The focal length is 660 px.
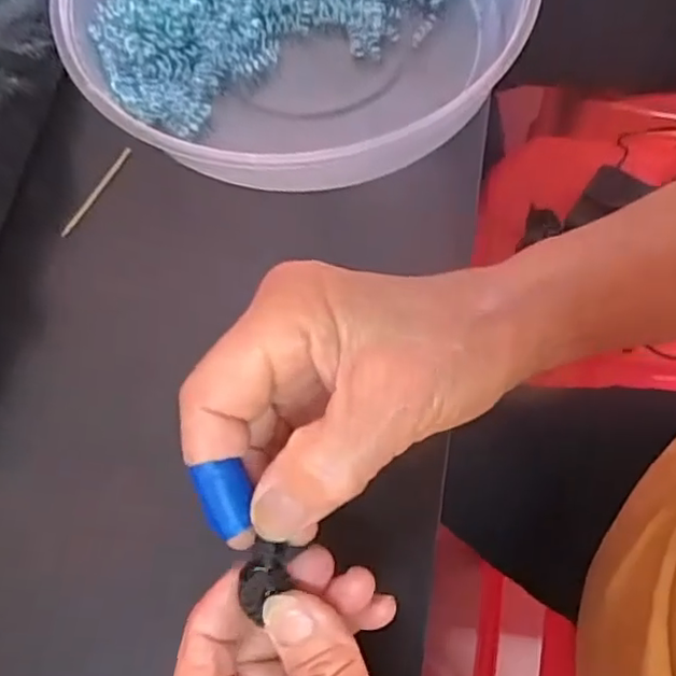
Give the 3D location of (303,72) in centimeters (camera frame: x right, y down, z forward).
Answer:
(-1.4, -13.4, 39.2)

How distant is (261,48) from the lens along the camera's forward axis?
393 mm

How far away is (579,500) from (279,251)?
29.0 centimetres

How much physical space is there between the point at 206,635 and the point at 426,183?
0.888 feet

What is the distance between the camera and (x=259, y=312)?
0.20 meters

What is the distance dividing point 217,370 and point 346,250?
0.730 feet

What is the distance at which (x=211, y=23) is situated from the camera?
39.8cm

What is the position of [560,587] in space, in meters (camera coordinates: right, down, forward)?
(0.172, 0.193, 0.467)

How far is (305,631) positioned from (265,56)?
306 mm

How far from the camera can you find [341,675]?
0.606ft

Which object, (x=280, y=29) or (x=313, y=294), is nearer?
(x=313, y=294)

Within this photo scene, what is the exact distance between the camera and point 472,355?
0.20m

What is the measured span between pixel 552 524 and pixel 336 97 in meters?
0.33

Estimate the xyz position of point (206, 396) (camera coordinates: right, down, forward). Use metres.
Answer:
(-0.036, 0.019, 0.195)

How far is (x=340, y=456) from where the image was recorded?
18.4 cm

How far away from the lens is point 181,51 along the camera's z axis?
1.305ft

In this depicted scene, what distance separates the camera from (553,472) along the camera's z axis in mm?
497

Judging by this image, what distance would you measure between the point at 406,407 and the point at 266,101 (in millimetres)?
251

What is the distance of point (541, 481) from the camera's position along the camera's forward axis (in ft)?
1.63
